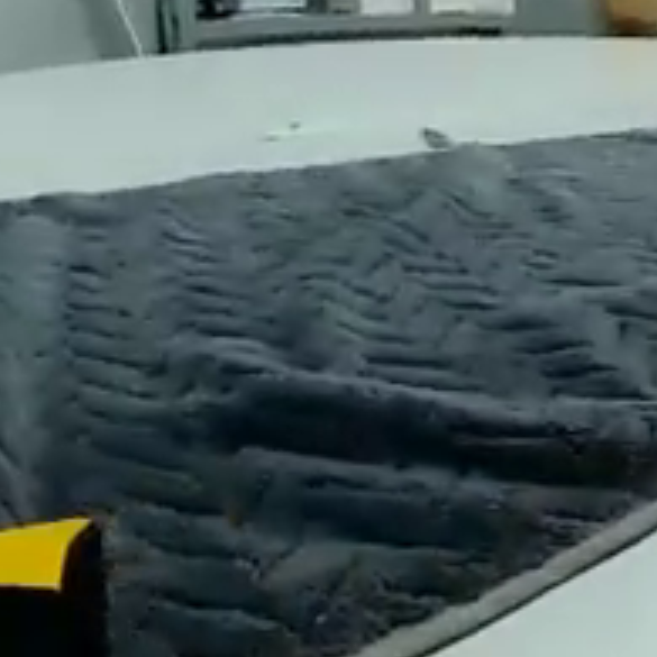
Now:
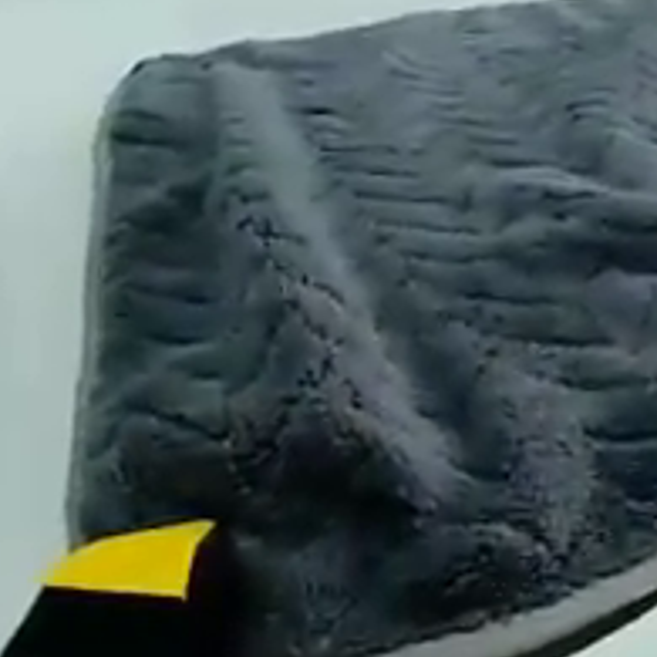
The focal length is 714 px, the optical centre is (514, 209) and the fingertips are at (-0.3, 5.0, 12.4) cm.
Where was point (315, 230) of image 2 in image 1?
[13, 384]
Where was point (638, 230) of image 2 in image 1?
[289, 410]
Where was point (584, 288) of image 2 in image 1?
[224, 460]
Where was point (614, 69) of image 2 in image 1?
[363, 239]
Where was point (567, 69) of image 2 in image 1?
[325, 237]
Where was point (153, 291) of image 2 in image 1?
out of view
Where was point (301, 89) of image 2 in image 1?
[85, 244]
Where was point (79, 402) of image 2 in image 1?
out of view
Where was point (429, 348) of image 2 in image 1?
[65, 498]
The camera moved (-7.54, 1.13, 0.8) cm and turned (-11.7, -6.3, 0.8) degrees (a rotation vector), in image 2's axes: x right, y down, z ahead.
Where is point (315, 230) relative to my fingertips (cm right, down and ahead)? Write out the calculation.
In image 1: (13, 384)
Lens distortion: too large to triangulate
Estimated depth ≈ 18.4 cm
Right of the camera ≈ -5.3 cm
Down from the camera ≈ 0.6 cm
From the fingertips = (right, down, depth) − fingertips = (-5.3, 0.6, 18.4) − (-0.3, 5.0, 12.4) = (-5.0, -4.4, 6.0) cm
Between the fingers? no
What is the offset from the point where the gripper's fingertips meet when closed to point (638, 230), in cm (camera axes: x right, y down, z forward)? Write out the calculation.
In image 1: (289, 410)
Lens distortion: significant, but it mostly cancels in the depth
With the camera's turn undone = (289, 410) rotated by (11.7, 6.3, -0.8) degrees = (381, 258)
Disparity in x = 381 − 638 = -257 px
Pixels from centre = 381 − 514 = -133 px
Depth = (focal length × move right − pixels from centre × move ahead) / disparity = (714 × (-7.54) − (-133) × 0.8) / (-257) = (-5383.56 − (-106.4)) / (-257) = -5277.16 / (-257) = 20.5 cm
Right of the camera = (x − centre x) × depth / focal length = (638 − 514) × 20.5 / 714 = 3.6 cm
Down from the camera = (y − centre y) × depth / focal length = (230 − 209) × 20.5 / 714 = 0.6 cm
From the fingertips = (right, down, depth) − fingertips = (3.6, 0.6, 20.5) − (-0.3, 5.0, 12.4) = (3.9, -4.4, 8.1) cm
Between the fingers? no
